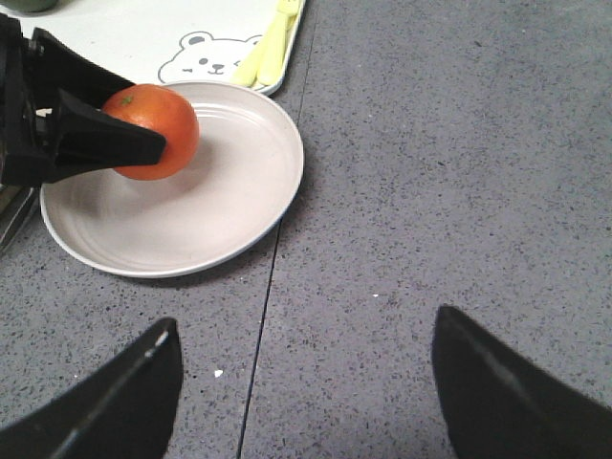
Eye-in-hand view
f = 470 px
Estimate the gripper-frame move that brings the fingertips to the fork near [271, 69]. left by 1.4 inches, up by 1.8 inches, forward by 14.7 inches
